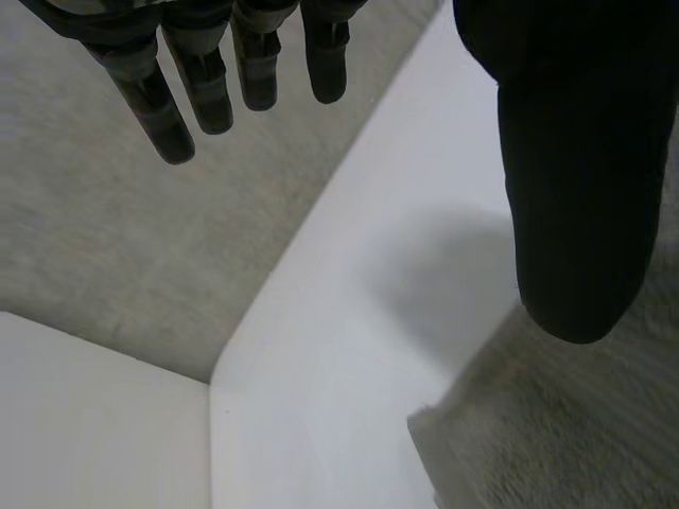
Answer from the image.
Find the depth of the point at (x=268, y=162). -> 0.525 meters
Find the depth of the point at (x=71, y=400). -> 0.422 meters
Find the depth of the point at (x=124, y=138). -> 0.469 meters
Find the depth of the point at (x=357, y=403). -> 0.314 meters
